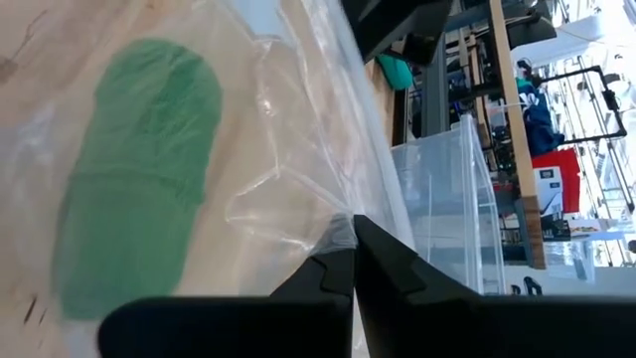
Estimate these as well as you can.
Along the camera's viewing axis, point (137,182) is 18.7 cm out.
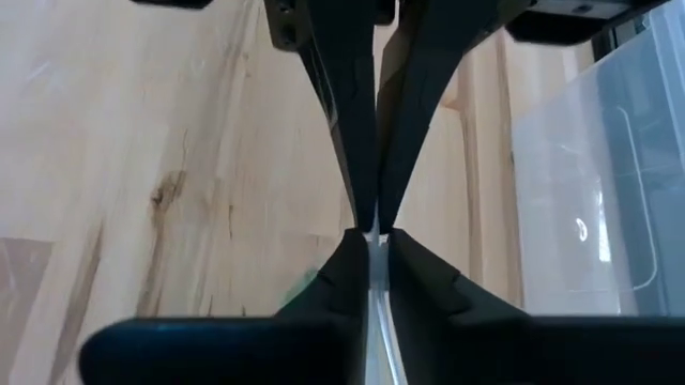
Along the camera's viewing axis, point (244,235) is 24.3 cm out.
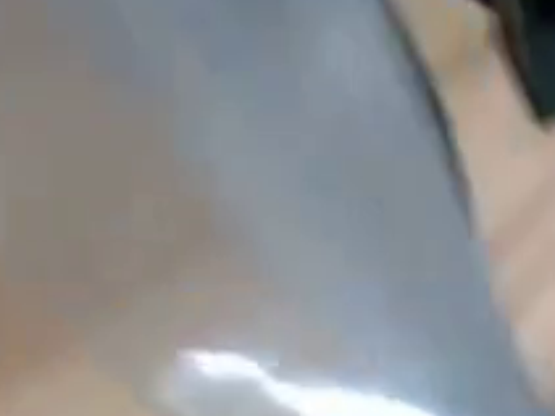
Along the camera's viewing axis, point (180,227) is 27.1 cm out.
